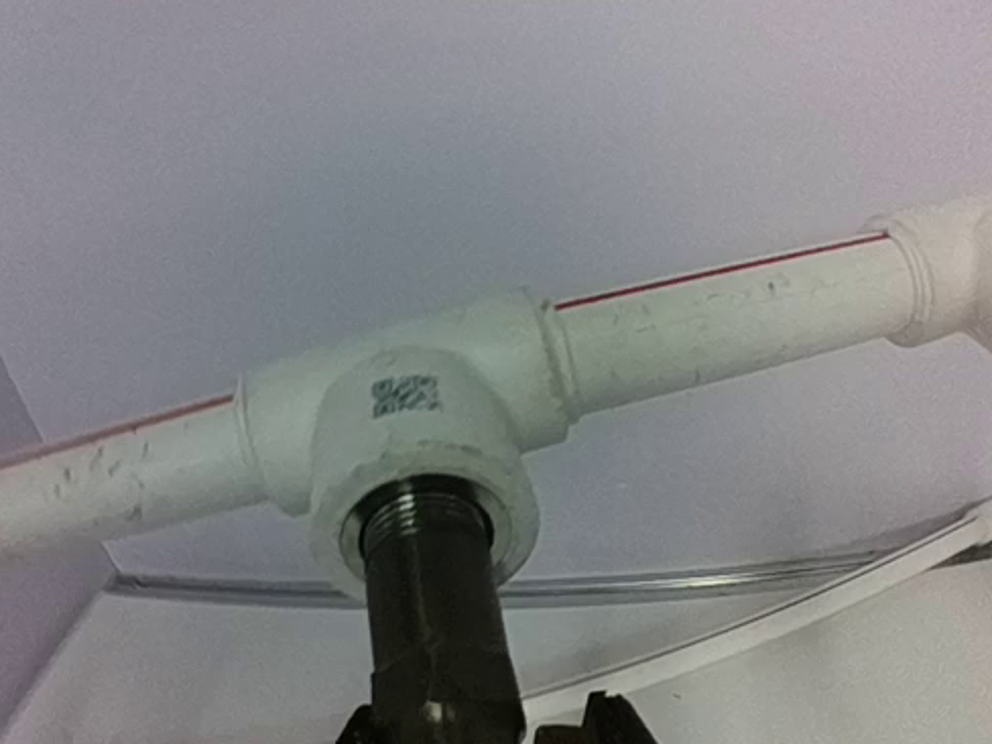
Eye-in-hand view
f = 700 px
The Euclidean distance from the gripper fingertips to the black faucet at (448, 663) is 20 millimeters.
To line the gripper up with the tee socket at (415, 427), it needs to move 14 millimeters left.
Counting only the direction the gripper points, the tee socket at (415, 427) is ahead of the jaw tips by 34 millimeters.
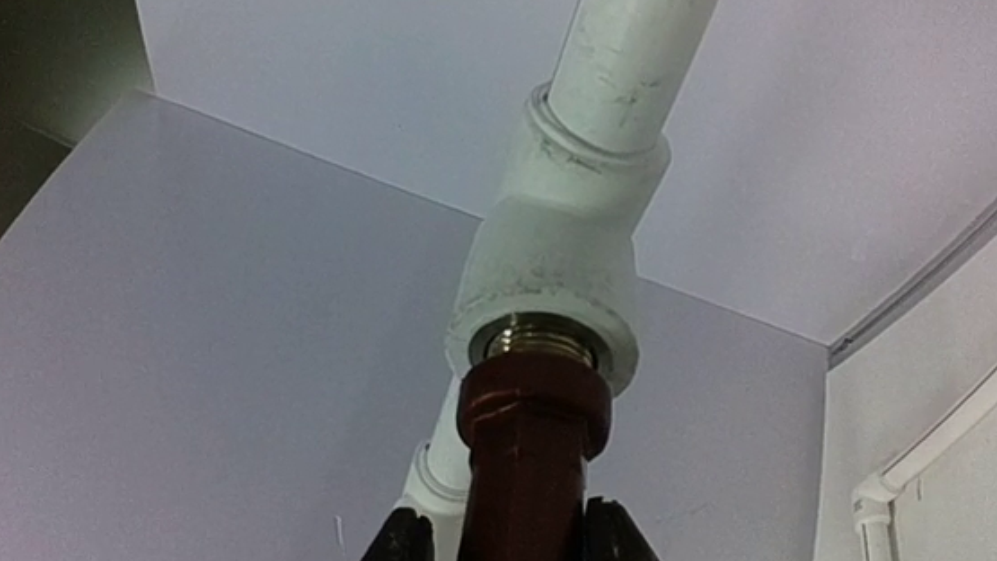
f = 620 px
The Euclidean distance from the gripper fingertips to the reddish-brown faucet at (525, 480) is 13 millimeters.
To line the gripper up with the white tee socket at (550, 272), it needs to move 6 millimeters right.
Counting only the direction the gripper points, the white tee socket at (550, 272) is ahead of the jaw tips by 32 millimeters.
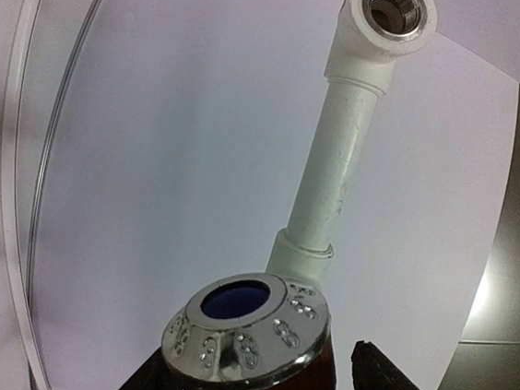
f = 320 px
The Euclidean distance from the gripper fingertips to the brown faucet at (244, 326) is 35 millimeters.
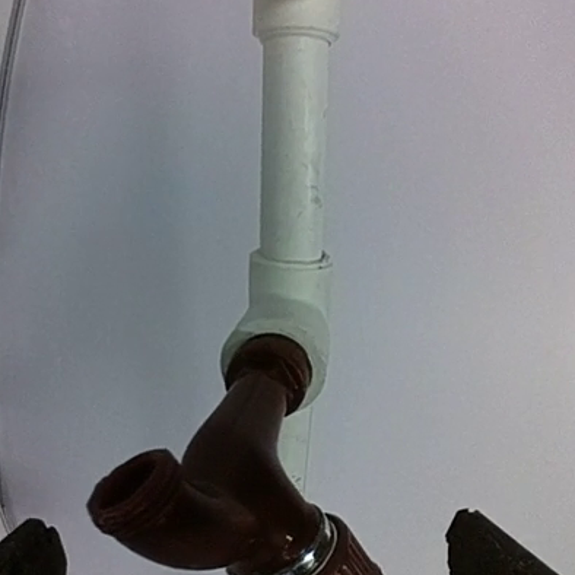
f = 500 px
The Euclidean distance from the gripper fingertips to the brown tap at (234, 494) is 13 millimeters.
